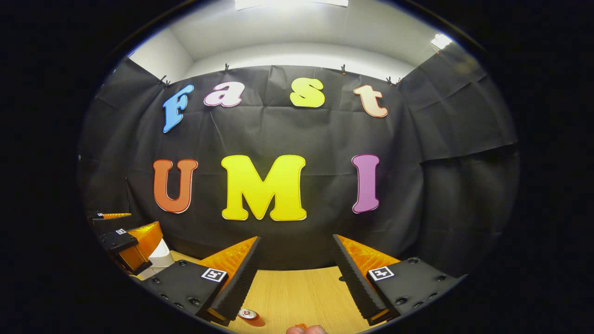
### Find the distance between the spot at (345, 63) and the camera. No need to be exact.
0.87 metres from the camera.

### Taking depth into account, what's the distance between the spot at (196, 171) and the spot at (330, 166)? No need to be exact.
They're about 0.59 metres apart.

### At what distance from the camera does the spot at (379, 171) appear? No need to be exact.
I'd estimate 0.67 metres.

